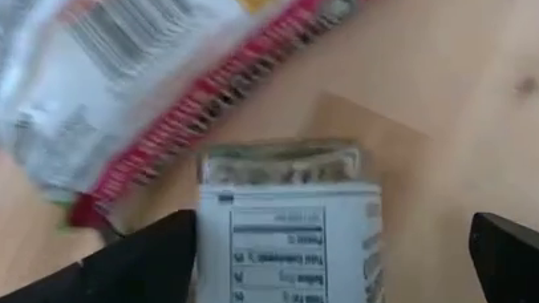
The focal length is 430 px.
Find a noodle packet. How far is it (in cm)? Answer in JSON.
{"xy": [157, 40], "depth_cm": 11.5}
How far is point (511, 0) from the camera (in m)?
0.126
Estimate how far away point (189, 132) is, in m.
0.137
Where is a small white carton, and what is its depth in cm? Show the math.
Position in the image: (288, 266)
Endpoints: (197, 266), (380, 266)
Span in the image = 380 − 197 = 183 px
Actual span ≈ 4.2 cm
Distance = focal length × actual span ÷ span in the image = 430 × 4.2 ÷ 183 = 9.9 cm
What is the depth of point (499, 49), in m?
0.126
